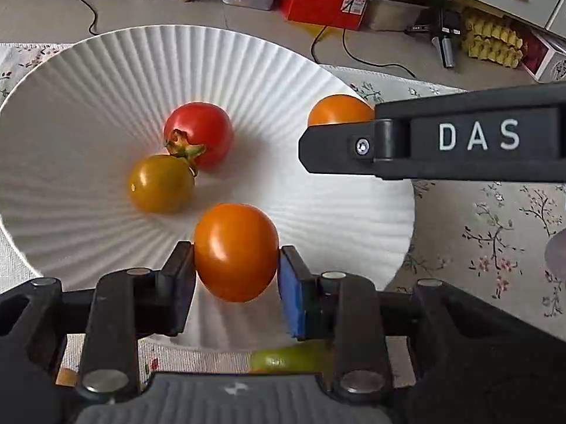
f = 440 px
If an object at the centre and the white ribbed plate at (74, 126) were listed from right to left, would the white ribbed plate at (74, 126) be listed before or after the centre object? Answer: after
With 12 o'clock as straight ahead, which is closer to the direction of the red tomato at (197, 129) for a viewer at the camera looking where it looks: 3 o'clock or 9 o'clock? Answer: 9 o'clock
Cropping away the half of the image without the red tomato at (197, 129), which half would be kept, left or right? Answer: left
Turn the image a quarter turn counterclockwise. Which of the red tomato at (197, 129) or the orange tomato at (234, 238) would then be further right? Answer: the orange tomato
